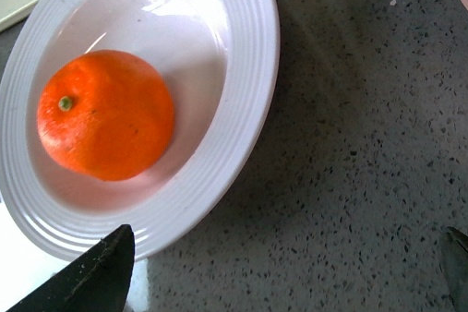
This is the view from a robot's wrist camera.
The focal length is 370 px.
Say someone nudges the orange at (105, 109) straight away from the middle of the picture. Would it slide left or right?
left
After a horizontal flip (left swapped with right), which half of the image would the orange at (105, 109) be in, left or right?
right
